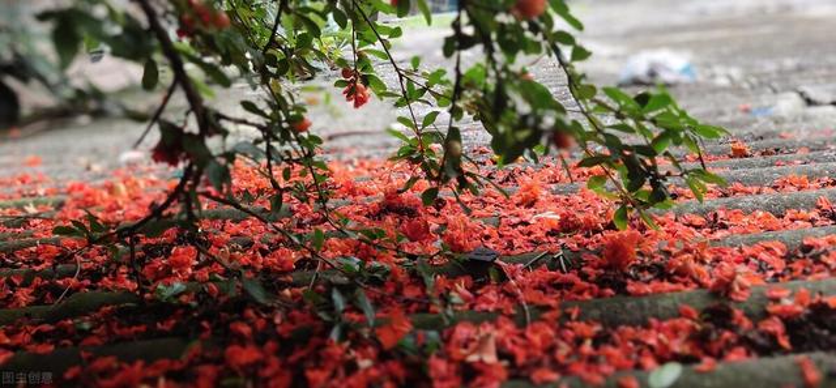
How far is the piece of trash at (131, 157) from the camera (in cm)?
326.0
